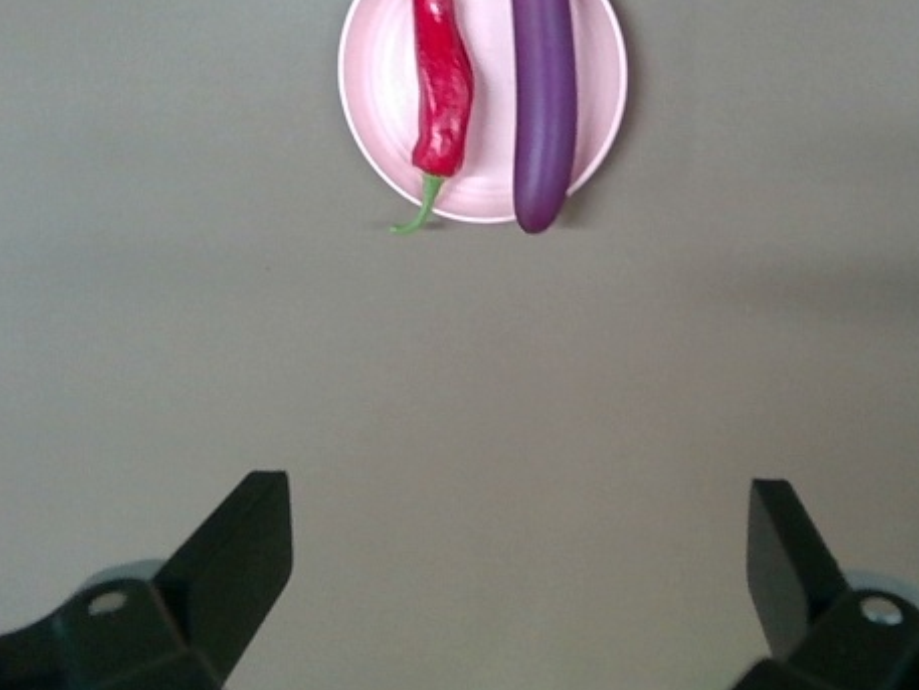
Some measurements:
Is 8 inches more than the distance from the fingertips to the pink plate at pixel (385, 71)?
No
